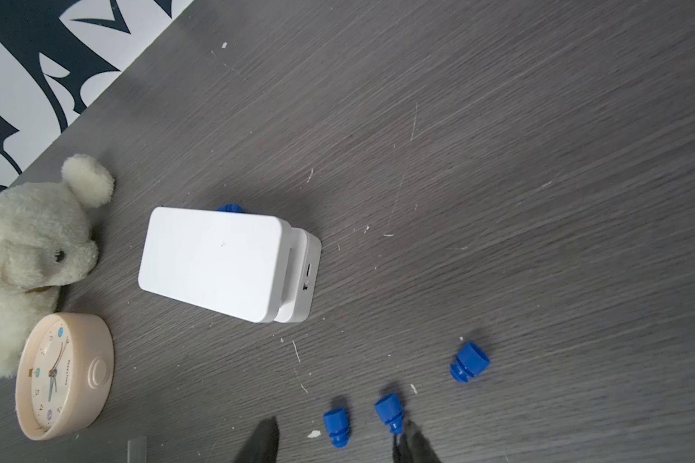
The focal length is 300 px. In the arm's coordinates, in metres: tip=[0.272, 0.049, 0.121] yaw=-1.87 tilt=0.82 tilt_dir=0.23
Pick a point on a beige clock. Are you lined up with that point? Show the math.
Beige clock: pixel (67, 358)
Where the gripper would land, going straight down: (435, 383)
Offset right in the picture ≈ -0.377 m
Offset up in the picture ≈ 0.003 m
Picture right, in the arm's axes = (cos(yaw), sin(yaw)) = (cos(-1.87), sin(-1.87)) = (-0.295, -0.956)
Picture up, in the arm's axes = (-sin(yaw), cos(yaw)) = (0.956, -0.295)
Move = offset right * picture right + offset up * picture up = -0.377 * (-0.295, -0.956) + 0.003 * (0.956, -0.295) = (0.114, 0.360) m
Target = tip + move = (0.272, 0.049) + (0.114, 0.360) = (0.386, 0.409) m
Distance to move = sqrt(0.114^2 + 0.360^2) = 0.378 m
Lined up (within 0.02 m)? 0.378 >= 0.02, so no
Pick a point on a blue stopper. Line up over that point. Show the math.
Blue stopper: pixel (471, 361)
Where the gripper would land, going straight down: (435, 383)
Offset right in the picture ≈ 0.025 m
Offset up in the picture ≈ 0.015 m
Picture right, in the arm's axes = (cos(yaw), sin(yaw)) = (cos(-1.87), sin(-1.87)) = (-0.295, -0.956)
Picture up, in the arm's axes = (-sin(yaw), cos(yaw)) = (0.956, -0.295)
Move = offset right * picture right + offset up * picture up = 0.025 * (-0.295, -0.956) + 0.015 * (0.956, -0.295) = (0.007, -0.028) m
Target = tip + move = (0.272, 0.049) + (0.007, -0.028) = (0.279, 0.021) m
Distance to move = sqrt(0.007^2 + (-0.028)^2) = 0.029 m
Lined up before moving (within 0.02 m)? 0.029 >= 0.02, so no
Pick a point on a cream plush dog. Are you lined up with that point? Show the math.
Cream plush dog: pixel (28, 251)
Where the gripper would land, going straight down: (435, 383)
Offset right in the picture ≈ -0.386 m
Offset up in the picture ≈ 0.105 m
Picture right, in the arm's axes = (cos(yaw), sin(yaw)) = (cos(-1.87), sin(-1.87)) = (-0.295, -0.956)
Picture up, in the arm's axes = (-sin(yaw), cos(yaw)) = (0.956, -0.295)
Move = offset right * picture right + offset up * picture up = -0.386 * (-0.295, -0.956) + 0.105 * (0.956, -0.295) = (0.214, 0.338) m
Target = tip + move = (0.272, 0.049) + (0.214, 0.338) = (0.486, 0.387) m
Distance to move = sqrt(0.214^2 + 0.338^2) = 0.400 m
Lined up (within 0.02 m)? 0.400 >= 0.02, so no
